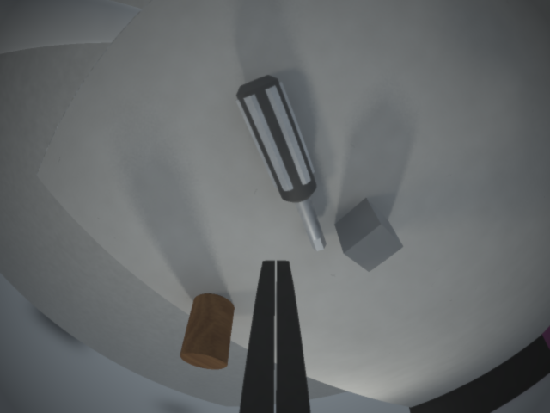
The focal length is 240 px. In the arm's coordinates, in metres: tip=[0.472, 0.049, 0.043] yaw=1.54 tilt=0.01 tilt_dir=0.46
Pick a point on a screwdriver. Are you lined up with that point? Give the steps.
Screwdriver: pixel (282, 148)
Spot straight below the gripper: (275, 234)
Error right in the image ≈ 0.002 m
Error up in the image ≈ 0.062 m
Image right, in the arm's axes = (cos(yaw), sin(yaw)) = (cos(1.54), sin(1.54)) = (0.031, 1.000)
Image up, in the arm's axes = (-sin(yaw), cos(yaw)) = (-1.000, 0.031)
Move = error right × image right + error up × image up = 0.002 × (0.031, 1.000) + 0.062 × (-1.000, 0.031) = (-0.062, 0.004) m
Target = tip + move = (0.472, 0.049) + (-0.062, 0.004) = (0.410, 0.053) m
Length of the move = √((-0.062)² + 0.004²) = 0.062 m
Lined up (within 0.02 m)? 0.062 ≥ 0.02, so no
